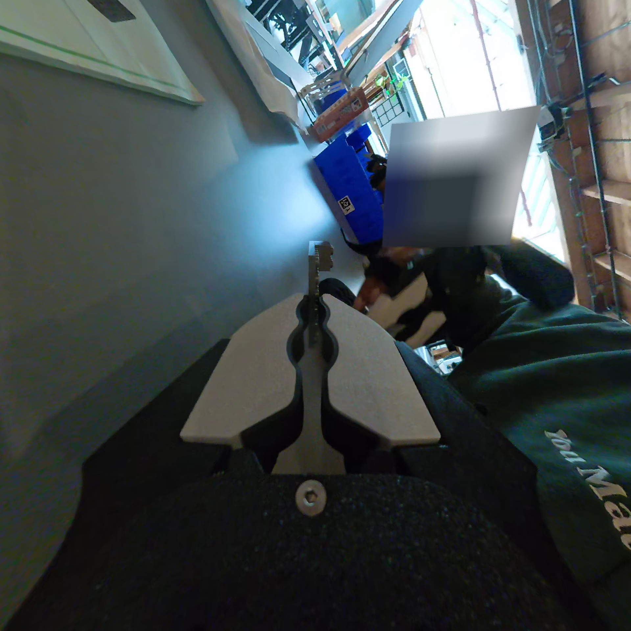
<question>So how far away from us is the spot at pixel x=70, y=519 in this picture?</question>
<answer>About 0.090m</answer>
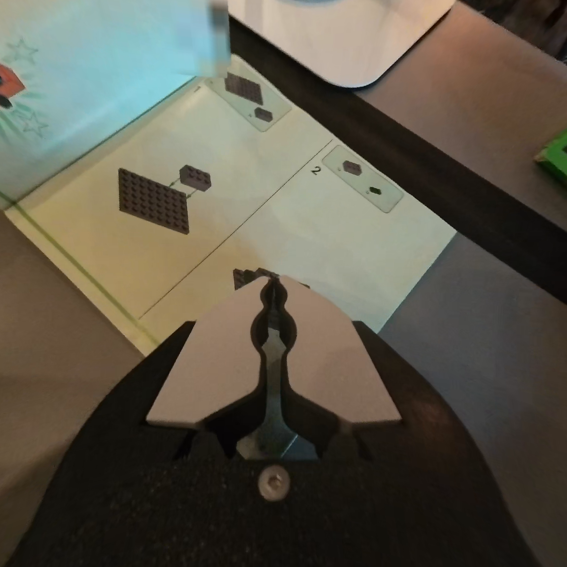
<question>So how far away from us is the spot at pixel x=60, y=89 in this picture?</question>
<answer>About 0.143m</answer>
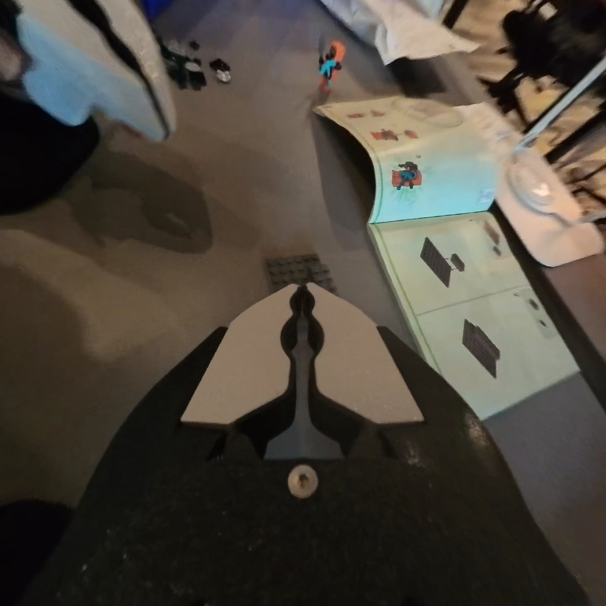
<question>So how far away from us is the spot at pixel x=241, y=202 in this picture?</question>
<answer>About 0.231m</answer>
